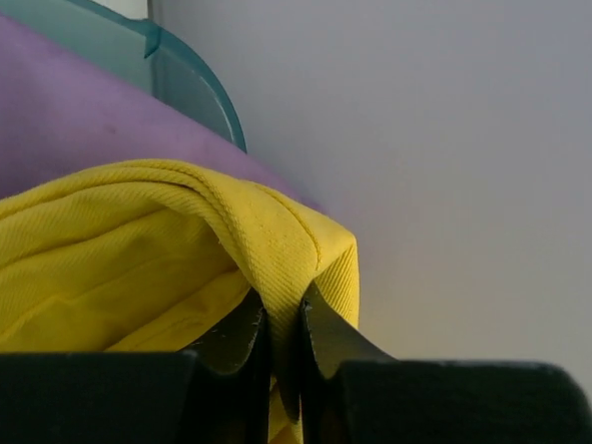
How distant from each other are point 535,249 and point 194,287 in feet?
0.649

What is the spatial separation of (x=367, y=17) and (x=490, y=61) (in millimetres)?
97

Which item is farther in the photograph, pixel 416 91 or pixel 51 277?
pixel 416 91

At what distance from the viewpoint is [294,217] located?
138 millimetres

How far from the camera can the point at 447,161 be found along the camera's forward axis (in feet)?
0.856

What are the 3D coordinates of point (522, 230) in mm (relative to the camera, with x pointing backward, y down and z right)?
(-237, 5, 138)

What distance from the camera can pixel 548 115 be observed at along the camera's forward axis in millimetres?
230

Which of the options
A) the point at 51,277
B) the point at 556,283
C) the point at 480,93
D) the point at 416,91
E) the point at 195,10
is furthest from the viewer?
the point at 195,10

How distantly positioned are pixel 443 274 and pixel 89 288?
0.209 meters

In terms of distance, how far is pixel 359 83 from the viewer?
295 mm

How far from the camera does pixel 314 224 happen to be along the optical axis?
5.66 inches

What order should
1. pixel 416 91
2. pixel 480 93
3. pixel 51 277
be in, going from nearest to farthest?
pixel 51 277 < pixel 480 93 < pixel 416 91

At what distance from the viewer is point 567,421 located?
0.032 meters

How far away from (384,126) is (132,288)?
7.97 inches

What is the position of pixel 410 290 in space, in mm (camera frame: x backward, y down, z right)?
(-272, 47, 79)

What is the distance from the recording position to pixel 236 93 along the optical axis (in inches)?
14.10

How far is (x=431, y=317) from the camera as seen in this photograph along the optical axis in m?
0.264

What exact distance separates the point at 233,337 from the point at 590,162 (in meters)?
0.231

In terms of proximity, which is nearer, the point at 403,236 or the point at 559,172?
the point at 559,172

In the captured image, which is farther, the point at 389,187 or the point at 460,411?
the point at 389,187

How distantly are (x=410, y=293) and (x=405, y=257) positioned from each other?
0.99 inches

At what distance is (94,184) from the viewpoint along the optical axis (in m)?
0.145

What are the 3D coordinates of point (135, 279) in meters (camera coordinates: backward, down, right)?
(-0.167, 0.025, -0.069)
